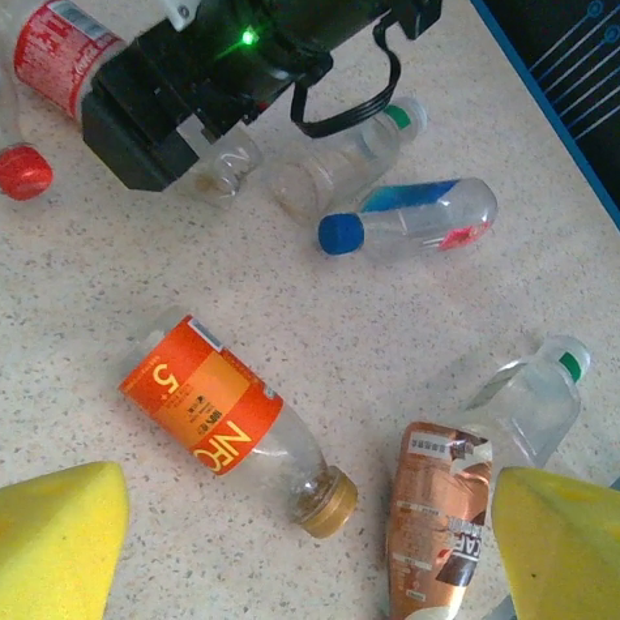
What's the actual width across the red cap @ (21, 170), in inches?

Approximately 1.1 inches

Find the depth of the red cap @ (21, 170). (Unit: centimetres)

Approximately 28.8 centimetres

